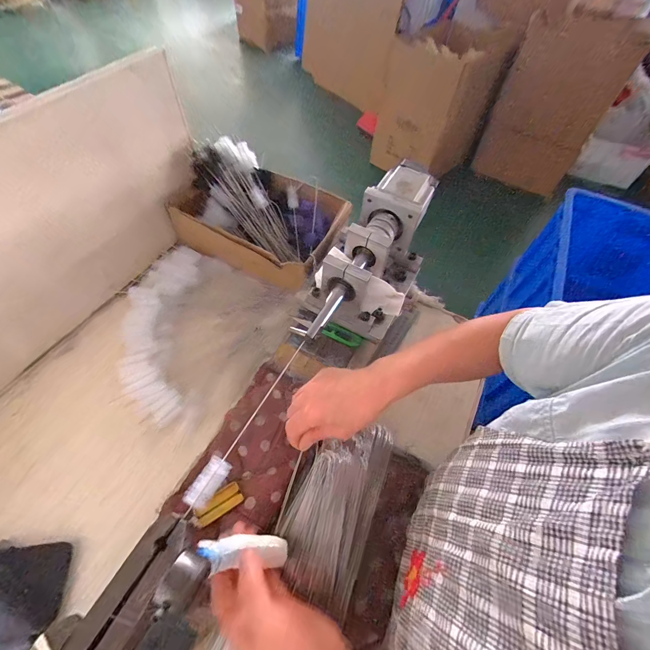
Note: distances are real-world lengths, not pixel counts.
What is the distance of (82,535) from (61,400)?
7.59 inches

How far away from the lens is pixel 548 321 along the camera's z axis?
290 millimetres

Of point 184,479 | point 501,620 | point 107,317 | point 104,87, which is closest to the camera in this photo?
point 501,620

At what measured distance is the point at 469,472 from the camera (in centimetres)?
26.3

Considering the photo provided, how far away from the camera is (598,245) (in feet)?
2.68

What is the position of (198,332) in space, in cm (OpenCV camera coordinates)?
(-20.6, 1.3, 52.1)

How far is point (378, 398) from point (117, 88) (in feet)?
1.69

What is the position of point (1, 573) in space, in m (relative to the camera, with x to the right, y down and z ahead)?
(-0.344, 0.264, 0.341)

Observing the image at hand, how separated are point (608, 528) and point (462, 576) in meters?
0.10

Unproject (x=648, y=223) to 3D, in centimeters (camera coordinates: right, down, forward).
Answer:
(77.2, -24.2, 76.6)

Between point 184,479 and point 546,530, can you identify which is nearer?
point 546,530

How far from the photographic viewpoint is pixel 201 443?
42.6cm

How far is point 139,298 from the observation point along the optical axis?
19.92 inches

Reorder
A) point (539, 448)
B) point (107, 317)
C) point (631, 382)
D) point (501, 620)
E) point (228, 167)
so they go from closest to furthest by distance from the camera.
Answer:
point (501, 620)
point (631, 382)
point (539, 448)
point (107, 317)
point (228, 167)

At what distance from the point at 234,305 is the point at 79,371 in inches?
9.77

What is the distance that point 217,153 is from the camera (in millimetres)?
568

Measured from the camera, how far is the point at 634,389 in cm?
20.2

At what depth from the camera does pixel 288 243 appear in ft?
1.93

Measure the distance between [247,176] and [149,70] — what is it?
203mm

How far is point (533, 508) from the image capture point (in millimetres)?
203

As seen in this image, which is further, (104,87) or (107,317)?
(107,317)

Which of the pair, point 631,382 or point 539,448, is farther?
point 539,448

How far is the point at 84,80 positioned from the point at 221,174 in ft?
0.69
